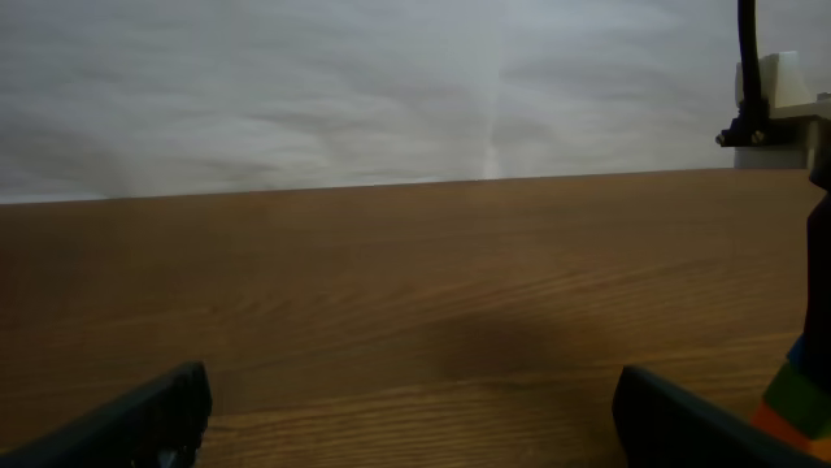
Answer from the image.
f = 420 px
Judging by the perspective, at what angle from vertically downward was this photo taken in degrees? 60
